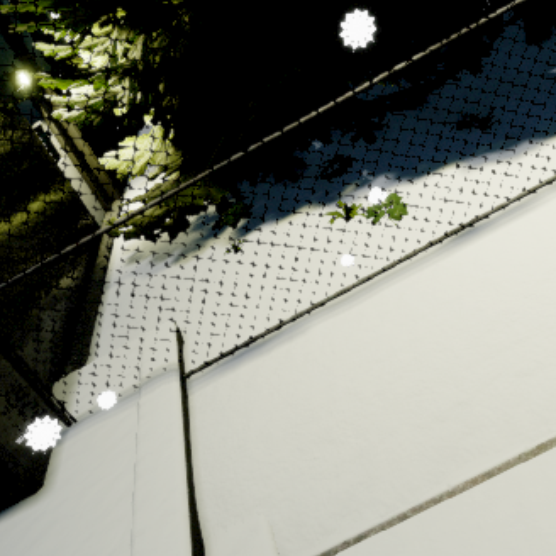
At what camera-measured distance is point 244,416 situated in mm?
3746

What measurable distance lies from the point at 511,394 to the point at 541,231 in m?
1.60

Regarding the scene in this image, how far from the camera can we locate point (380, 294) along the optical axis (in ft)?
14.2

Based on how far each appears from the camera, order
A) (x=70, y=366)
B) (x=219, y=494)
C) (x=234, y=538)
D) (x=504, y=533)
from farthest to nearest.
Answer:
(x=70, y=366), (x=219, y=494), (x=234, y=538), (x=504, y=533)

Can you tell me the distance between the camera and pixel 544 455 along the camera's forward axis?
267cm

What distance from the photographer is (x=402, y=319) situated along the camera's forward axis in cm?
391

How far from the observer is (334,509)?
2922 millimetres

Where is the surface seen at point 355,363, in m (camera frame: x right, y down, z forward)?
(0.53, 0.61, 3.72)

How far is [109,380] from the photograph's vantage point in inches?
189

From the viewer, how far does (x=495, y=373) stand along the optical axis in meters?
3.14

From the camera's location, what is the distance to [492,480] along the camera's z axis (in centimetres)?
268

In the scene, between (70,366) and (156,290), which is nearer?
(70,366)

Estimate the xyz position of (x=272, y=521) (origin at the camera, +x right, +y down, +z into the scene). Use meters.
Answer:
(-0.04, 1.39, 2.99)

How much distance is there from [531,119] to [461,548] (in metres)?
4.84

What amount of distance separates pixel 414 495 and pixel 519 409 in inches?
29.4

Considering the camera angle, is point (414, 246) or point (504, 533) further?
point (414, 246)

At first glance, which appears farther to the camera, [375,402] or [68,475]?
[68,475]

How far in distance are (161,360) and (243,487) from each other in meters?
1.70

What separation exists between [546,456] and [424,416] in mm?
665

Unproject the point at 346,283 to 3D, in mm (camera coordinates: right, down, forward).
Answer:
(586, 73, 4700)

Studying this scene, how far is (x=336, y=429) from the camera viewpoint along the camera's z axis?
10.7 feet

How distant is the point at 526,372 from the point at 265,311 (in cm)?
241

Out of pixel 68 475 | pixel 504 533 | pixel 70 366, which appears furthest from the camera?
pixel 70 366
